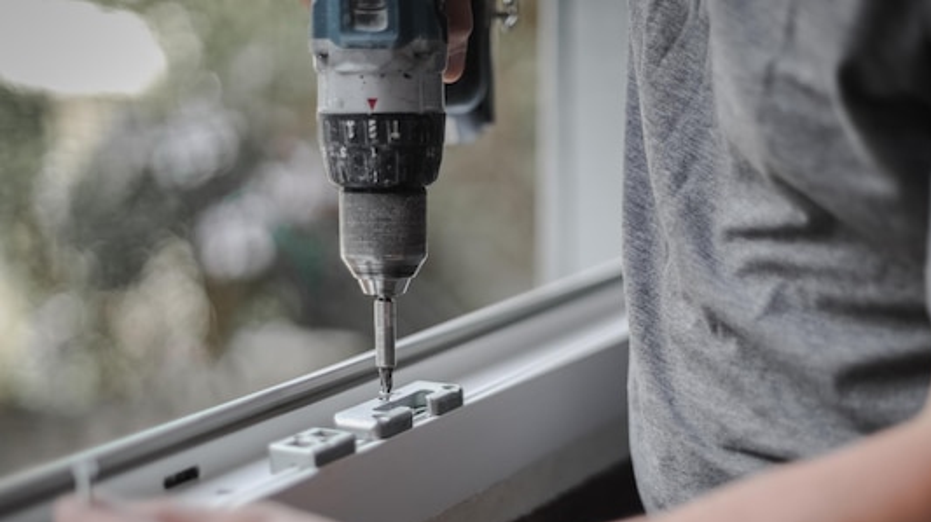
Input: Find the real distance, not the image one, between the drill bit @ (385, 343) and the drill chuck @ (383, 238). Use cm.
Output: approx. 6.8 centimeters
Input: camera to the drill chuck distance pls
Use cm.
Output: approx. 85.7 centimeters
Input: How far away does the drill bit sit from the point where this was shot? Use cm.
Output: approx. 90.2 centimeters
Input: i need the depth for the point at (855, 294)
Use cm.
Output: approx. 74.9 centimeters
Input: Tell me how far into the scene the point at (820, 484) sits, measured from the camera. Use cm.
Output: approx. 65.4 centimeters
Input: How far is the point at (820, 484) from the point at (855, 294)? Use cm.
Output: approx. 12.4 centimeters
